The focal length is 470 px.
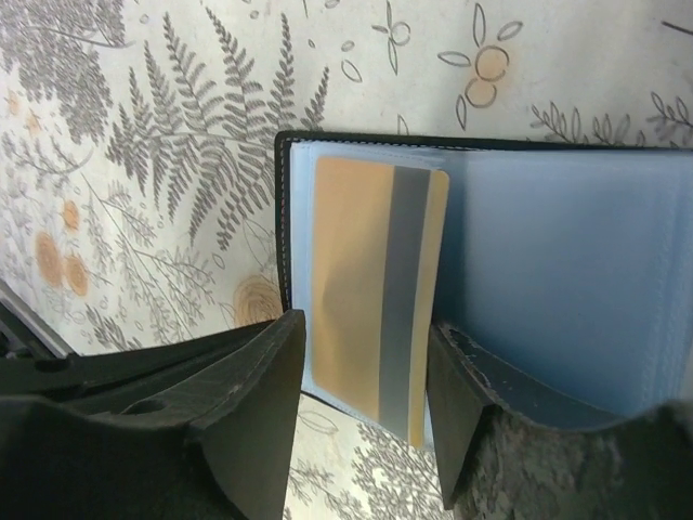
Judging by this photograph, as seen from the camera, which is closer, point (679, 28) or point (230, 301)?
point (679, 28)

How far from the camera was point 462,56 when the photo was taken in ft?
0.432

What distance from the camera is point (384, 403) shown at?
0.151 metres

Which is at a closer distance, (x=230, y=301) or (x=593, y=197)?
(x=593, y=197)

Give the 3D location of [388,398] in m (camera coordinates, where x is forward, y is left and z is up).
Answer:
(0.149, -0.013, -0.044)

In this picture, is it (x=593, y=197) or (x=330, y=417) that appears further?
(x=330, y=417)

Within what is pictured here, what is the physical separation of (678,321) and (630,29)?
68mm

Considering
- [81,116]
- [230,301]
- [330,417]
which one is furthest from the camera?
[81,116]

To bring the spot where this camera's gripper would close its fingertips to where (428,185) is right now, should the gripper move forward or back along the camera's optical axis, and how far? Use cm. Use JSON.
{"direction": "back", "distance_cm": 2.6}

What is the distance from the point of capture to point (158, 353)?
6.23 inches

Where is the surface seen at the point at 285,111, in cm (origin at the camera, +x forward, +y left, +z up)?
(17.6, 2.3, 5.5)

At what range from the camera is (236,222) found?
0.667ft

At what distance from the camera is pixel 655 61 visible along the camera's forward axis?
0.343ft

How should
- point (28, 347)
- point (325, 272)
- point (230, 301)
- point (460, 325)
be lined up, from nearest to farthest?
point (460, 325) < point (325, 272) < point (230, 301) < point (28, 347)

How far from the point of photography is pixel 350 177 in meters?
0.142

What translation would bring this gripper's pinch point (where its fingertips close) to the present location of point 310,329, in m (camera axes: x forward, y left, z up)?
(0.020, 0.018, -0.005)

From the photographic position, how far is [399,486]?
17.5 cm

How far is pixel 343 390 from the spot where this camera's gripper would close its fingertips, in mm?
29

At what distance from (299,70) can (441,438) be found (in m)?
0.130

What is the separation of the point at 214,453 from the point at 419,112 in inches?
4.48

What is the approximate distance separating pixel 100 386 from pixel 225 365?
0.216ft

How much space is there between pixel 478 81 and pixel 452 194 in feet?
0.109

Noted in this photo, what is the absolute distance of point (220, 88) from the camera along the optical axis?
0.639ft

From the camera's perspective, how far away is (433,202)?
0.123 meters

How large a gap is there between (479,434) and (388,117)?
10.5 cm

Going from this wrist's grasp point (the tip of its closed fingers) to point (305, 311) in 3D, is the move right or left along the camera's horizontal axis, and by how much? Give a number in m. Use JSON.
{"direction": "left", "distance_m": 0.020}

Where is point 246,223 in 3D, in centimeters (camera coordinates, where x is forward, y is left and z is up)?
(20.0, 4.2, 1.5)
